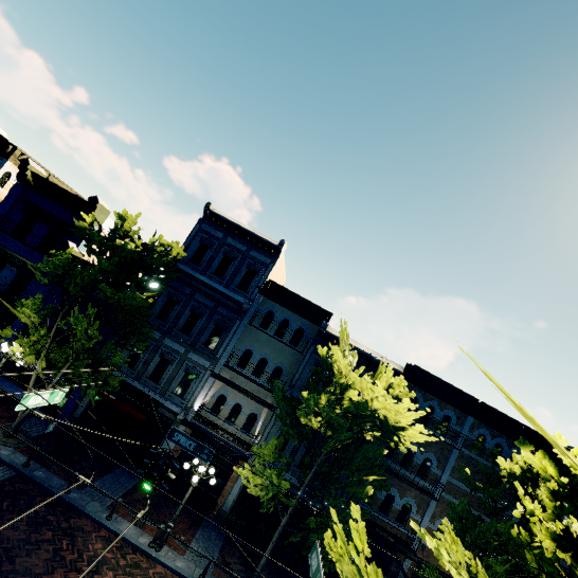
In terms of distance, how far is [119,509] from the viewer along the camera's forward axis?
46.2 feet

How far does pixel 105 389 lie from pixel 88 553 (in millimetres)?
6521

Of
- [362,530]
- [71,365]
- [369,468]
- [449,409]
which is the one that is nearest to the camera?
[362,530]

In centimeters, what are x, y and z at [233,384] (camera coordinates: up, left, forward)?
(-528, 303, 1844)

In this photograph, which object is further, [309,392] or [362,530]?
[309,392]

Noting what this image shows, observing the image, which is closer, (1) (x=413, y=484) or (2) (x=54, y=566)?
(2) (x=54, y=566)

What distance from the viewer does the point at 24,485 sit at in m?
12.9

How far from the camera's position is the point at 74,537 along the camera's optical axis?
11793 mm

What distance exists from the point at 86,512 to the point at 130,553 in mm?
2325

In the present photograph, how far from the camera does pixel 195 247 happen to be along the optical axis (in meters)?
20.2

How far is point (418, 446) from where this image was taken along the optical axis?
17776 millimetres

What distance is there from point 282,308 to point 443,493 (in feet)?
42.4

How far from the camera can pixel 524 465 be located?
13418 millimetres

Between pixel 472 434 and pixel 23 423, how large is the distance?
22.7 meters

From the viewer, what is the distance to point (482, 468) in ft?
50.1

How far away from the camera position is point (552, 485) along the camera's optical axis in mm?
12481

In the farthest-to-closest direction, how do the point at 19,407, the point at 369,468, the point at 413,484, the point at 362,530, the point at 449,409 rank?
the point at 449,409
the point at 413,484
the point at 369,468
the point at 19,407
the point at 362,530

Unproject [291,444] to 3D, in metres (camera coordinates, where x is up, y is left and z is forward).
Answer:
(-8.28, -0.15, 17.79)

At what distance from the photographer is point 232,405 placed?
60.2 feet

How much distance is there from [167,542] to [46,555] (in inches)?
181

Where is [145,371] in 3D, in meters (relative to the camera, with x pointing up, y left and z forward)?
(-4.58, 7.90, 18.72)

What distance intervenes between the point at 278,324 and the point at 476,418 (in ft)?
39.1

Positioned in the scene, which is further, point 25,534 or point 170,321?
point 170,321
